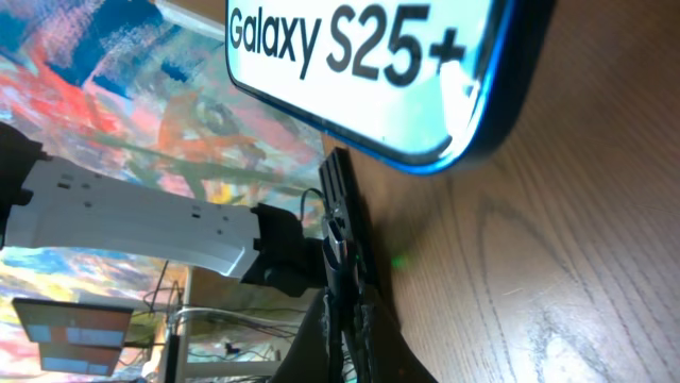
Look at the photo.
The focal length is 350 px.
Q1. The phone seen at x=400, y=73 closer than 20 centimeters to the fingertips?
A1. Yes.

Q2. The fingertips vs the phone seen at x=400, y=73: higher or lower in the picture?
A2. Lower.

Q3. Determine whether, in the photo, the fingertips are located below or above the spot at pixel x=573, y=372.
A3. Above.

